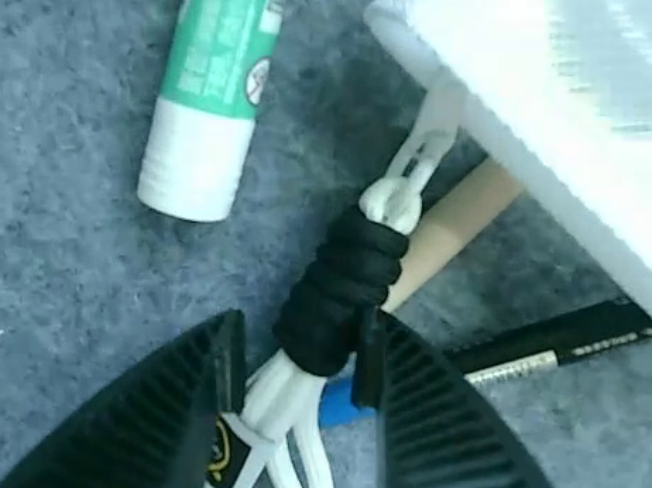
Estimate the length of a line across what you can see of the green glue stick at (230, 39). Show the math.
Actual size ≈ 1.8 cm
Endpoints: (177, 27), (272, 50)
Size in pixels = √((272 - 177)² + (50 - 27)²) = 98 px
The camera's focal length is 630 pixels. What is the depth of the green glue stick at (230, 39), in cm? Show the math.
Distance = focal length · actual size / size in pixels = 630 · 1.8 / 98 = 11.6 cm
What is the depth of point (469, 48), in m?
0.097
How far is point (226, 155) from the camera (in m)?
0.124
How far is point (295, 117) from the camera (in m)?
0.139
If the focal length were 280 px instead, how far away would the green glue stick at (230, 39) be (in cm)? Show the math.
Distance = focal length · actual size / size in pixels = 280 · 1.8 / 98 = 5.1 cm
